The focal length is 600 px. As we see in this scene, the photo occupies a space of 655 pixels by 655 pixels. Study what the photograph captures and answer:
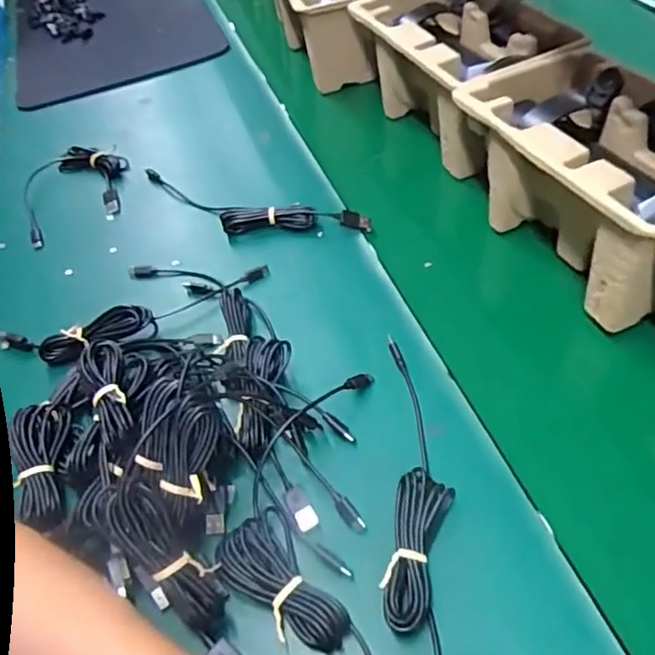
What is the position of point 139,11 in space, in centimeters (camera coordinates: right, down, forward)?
(-30.1, -50.6, 96.4)

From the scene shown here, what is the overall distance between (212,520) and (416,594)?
13.4cm

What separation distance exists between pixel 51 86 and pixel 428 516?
81.8 centimetres

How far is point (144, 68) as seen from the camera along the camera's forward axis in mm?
839

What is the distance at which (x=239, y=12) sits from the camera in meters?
1.08

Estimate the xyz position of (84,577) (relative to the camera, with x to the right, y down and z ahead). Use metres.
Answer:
(-0.138, 0.142, 0.341)

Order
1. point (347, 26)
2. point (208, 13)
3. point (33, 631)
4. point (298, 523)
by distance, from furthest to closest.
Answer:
1. point (208, 13)
2. point (347, 26)
3. point (298, 523)
4. point (33, 631)

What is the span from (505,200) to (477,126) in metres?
0.07

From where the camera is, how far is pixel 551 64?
51.5 cm

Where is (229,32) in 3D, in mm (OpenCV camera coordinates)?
(-140, -421, 859)

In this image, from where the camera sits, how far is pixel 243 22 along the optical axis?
1.05 metres

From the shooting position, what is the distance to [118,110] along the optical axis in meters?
0.80

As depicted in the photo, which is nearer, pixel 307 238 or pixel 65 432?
pixel 65 432

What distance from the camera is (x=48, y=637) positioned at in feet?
0.99

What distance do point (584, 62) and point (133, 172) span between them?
470 mm

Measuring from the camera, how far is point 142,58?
86.8 cm

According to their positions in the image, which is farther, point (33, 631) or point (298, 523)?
point (298, 523)

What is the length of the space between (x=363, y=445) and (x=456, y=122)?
309 millimetres

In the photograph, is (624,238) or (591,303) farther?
(591,303)

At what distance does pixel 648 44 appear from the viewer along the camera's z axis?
0.83 metres

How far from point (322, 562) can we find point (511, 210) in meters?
0.34

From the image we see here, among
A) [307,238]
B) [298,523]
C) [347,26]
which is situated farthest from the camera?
[347,26]

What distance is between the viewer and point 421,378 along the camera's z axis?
0.45 m
